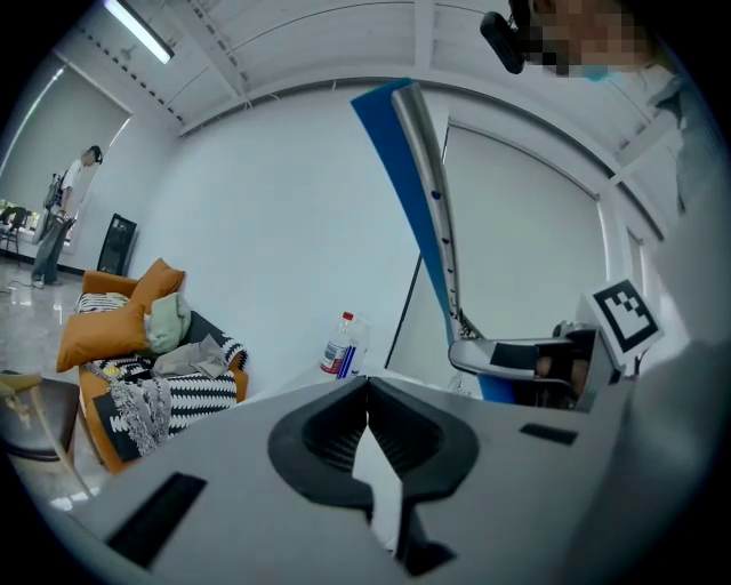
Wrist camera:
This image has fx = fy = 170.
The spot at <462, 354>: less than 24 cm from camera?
Yes.
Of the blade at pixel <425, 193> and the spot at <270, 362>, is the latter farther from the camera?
Yes.
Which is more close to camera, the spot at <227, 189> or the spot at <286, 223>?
spot at <286, 223>
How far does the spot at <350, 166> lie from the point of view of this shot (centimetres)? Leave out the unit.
79.4
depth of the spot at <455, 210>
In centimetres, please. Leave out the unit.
86.1
